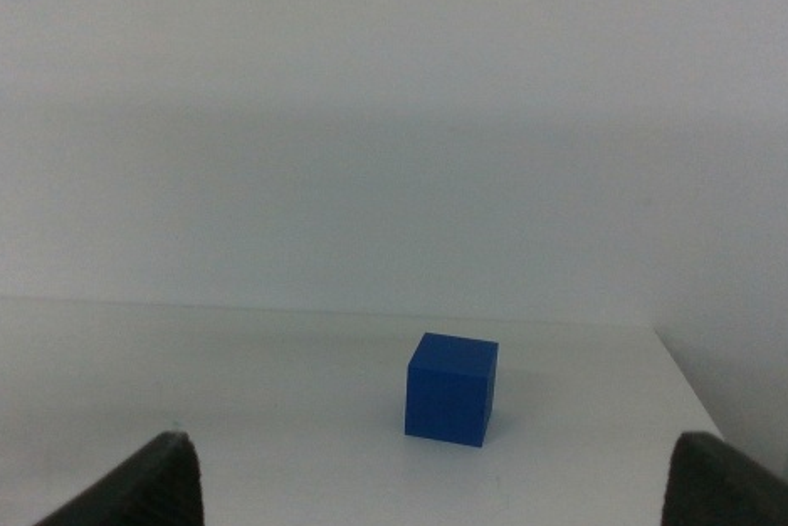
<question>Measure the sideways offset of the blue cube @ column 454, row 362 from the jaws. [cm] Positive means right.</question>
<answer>3.2</answer>
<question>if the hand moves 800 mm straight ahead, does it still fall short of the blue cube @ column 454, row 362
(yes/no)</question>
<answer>No.</answer>
